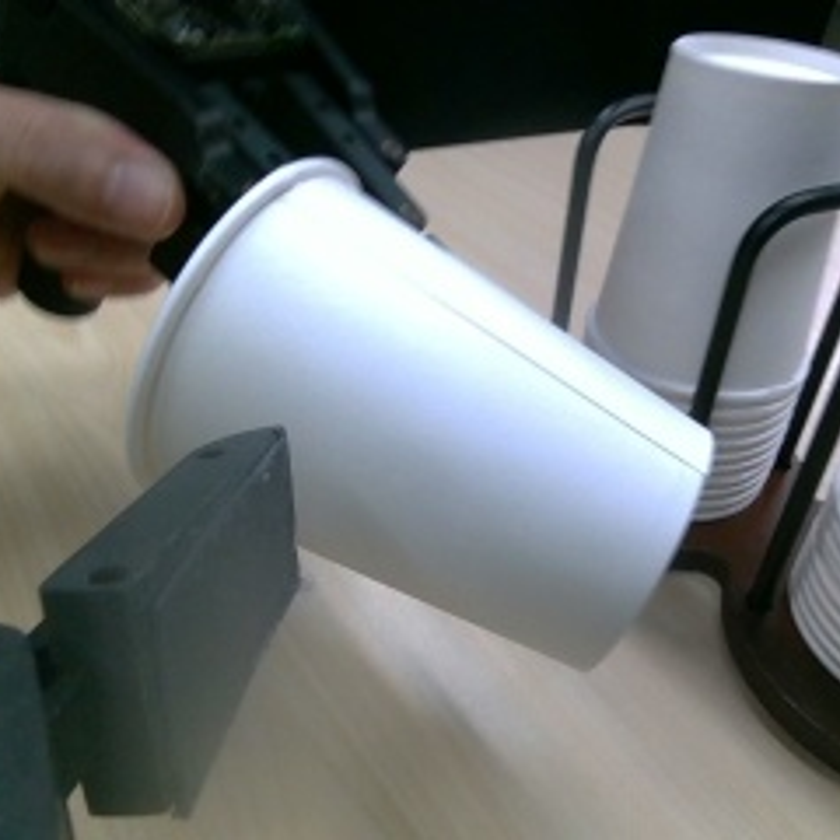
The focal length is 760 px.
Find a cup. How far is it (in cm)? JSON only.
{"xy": [428, 435], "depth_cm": 13.4}
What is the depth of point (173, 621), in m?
0.065
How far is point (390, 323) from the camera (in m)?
0.135
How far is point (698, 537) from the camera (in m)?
0.252
